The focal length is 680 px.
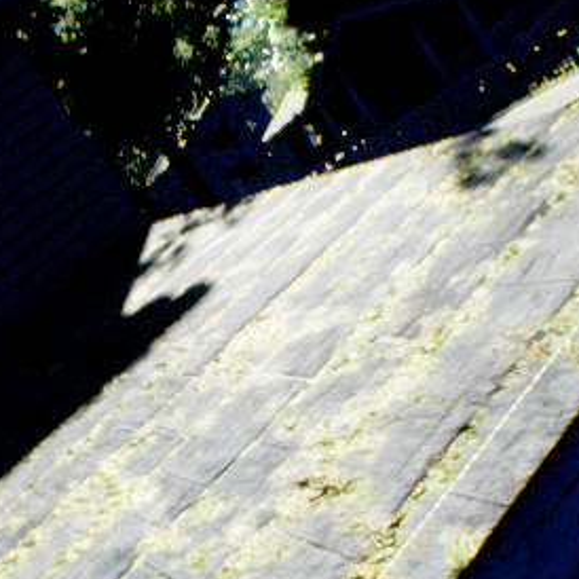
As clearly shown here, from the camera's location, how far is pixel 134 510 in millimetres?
2311

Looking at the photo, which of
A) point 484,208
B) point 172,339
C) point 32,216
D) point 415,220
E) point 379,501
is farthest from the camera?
point 32,216

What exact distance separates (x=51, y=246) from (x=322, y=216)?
3224 millimetres

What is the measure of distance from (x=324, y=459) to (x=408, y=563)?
0.54 metres

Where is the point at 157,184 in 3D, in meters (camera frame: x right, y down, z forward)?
(-13.34, -9.88, 67.30)

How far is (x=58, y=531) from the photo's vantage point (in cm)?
244

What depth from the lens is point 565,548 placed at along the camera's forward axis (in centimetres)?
178

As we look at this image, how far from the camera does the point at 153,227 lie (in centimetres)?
677

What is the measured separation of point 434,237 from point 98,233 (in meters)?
4.28

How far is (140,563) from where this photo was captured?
201 cm

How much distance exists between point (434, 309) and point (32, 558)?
1.76 meters

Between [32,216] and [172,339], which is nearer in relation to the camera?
[172,339]

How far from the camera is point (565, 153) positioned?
124 inches

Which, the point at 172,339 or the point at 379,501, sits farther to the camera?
the point at 172,339

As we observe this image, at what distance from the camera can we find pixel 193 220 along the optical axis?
19.7ft

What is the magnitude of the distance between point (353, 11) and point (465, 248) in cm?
3407

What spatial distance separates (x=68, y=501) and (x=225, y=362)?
0.93 metres

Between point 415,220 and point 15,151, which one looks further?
point 15,151

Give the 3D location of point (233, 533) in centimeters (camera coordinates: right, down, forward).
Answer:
(-17, 73, 193)

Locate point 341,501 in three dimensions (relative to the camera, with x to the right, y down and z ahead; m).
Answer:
(0.14, 0.59, 1.84)

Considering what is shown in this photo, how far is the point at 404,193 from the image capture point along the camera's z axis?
3.77 meters

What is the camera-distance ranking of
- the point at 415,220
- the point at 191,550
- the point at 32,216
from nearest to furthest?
the point at 191,550
the point at 415,220
the point at 32,216

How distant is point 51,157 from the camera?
6468 mm
